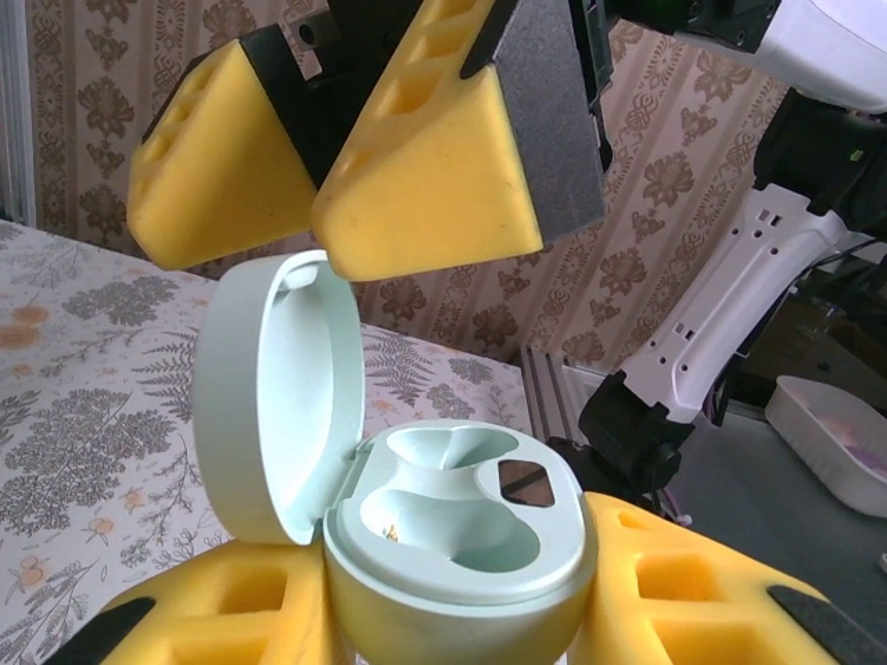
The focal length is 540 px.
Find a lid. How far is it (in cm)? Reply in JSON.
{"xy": [279, 363], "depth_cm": 8.8}
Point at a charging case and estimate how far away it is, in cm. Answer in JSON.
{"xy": [448, 574], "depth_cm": 6.3}
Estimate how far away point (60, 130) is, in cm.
68.6
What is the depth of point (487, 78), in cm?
8.4
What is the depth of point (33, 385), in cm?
46.1
